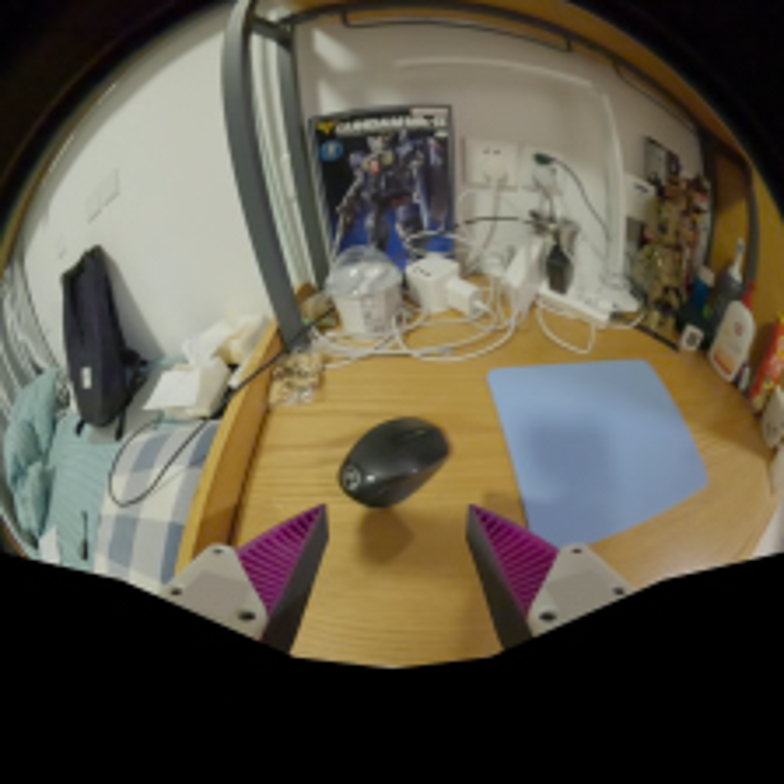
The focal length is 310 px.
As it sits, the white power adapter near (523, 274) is 4 inches tall.
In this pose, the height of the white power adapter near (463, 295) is 2 inches.
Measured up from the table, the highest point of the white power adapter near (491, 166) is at 9 inches.
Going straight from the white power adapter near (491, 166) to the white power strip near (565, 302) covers 10 inches.
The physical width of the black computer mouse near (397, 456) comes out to 2 inches.
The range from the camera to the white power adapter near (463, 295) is 15 inches.
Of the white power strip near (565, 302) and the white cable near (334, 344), the white power strip is taller.
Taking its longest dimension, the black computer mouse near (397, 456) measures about 3 inches.
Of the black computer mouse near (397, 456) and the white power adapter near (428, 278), the black computer mouse is less tall.
